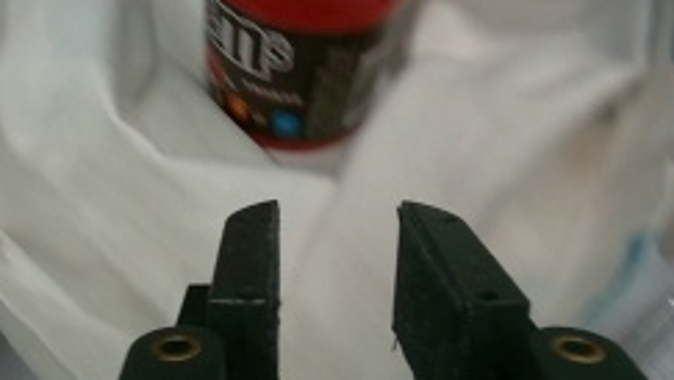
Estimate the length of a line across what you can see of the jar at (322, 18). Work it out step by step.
Real size ≈ 5.7 cm
Edges: (206, 18), (395, 18)
Size in the image = 395 - 206 = 189 px
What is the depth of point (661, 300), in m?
0.20
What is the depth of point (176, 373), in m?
0.07
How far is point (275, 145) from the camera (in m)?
0.21
